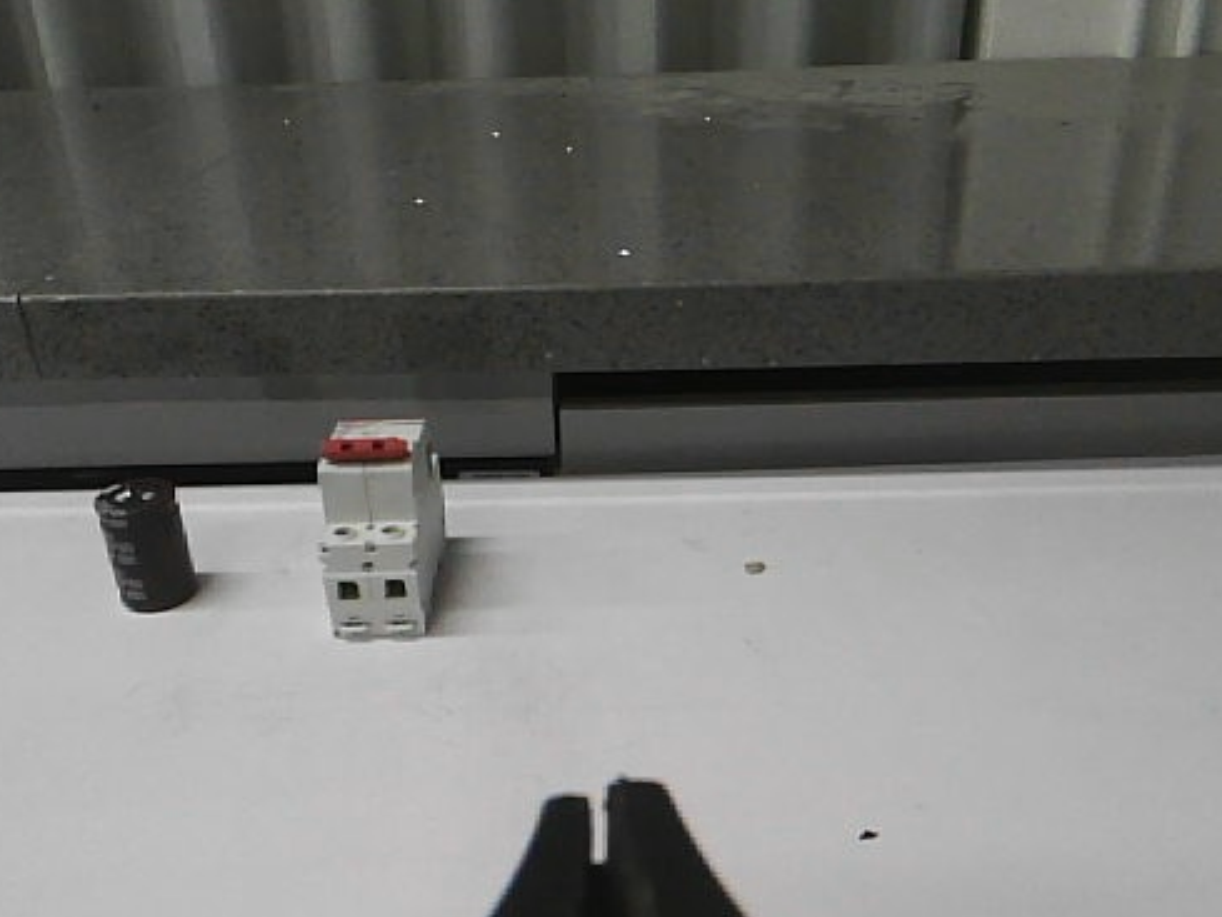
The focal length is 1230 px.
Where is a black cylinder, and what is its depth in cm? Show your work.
Location: (138, 513)
Endpoints: (130, 480), (162, 609)
Span in the image = sqrt((162 - 130)^2 + (609 - 480)^2) = 133 px
Real span ≈ 5.2 cm
Distance from the camera = focal length * real span / span in the image = 1230 * 5.2 / 133 = 48.1 cm
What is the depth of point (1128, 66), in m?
1.03
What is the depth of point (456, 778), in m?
0.40
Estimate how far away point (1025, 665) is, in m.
0.44
